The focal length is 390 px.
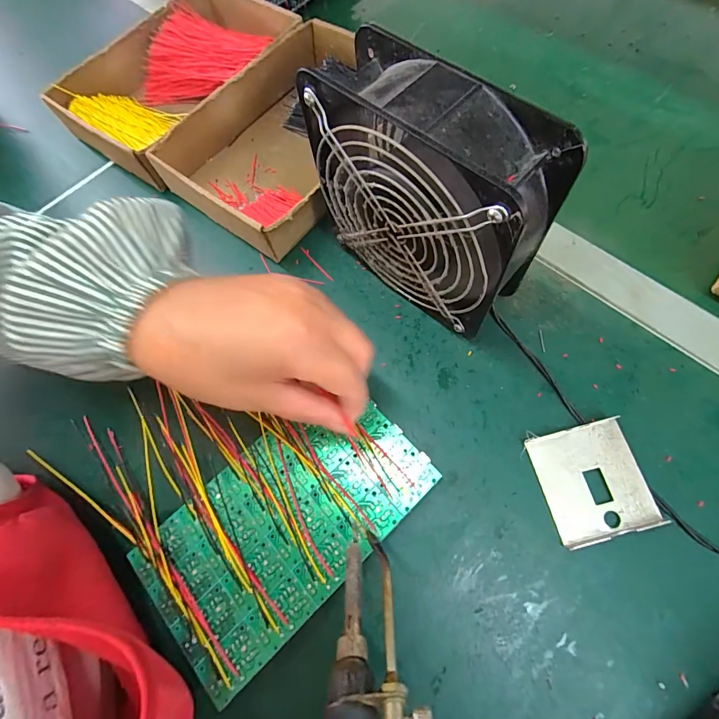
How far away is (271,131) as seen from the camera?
1.275 feet

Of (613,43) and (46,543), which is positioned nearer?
(46,543)

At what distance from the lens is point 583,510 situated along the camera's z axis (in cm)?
25.0

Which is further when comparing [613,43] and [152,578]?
[613,43]

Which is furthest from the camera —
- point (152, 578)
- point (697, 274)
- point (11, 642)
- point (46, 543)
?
point (697, 274)

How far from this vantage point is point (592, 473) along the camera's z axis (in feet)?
0.836

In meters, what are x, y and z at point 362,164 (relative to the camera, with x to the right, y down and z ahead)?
(0.002, -0.112, 0.215)

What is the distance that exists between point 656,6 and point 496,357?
526mm

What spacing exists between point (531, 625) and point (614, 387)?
0.542 ft

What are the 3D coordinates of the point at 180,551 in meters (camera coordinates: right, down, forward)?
(-0.111, 0.119, 0.253)

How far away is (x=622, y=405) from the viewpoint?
27.0cm

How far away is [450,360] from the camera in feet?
0.963

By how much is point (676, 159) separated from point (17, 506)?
57.4cm

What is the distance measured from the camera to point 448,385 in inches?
11.31

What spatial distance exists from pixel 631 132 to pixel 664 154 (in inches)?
1.63

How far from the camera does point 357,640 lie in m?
0.175

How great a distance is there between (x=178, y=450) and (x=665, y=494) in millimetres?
322

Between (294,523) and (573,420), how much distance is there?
7.93 inches

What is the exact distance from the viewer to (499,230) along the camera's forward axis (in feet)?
0.596

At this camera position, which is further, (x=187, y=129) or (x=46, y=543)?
(x=187, y=129)

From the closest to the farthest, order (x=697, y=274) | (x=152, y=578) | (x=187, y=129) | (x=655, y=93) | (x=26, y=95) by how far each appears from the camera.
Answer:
1. (x=152, y=578)
2. (x=697, y=274)
3. (x=187, y=129)
4. (x=655, y=93)
5. (x=26, y=95)

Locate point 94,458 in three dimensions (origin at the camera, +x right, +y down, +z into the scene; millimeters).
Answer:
(-193, 71, 296)

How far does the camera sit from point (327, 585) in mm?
238
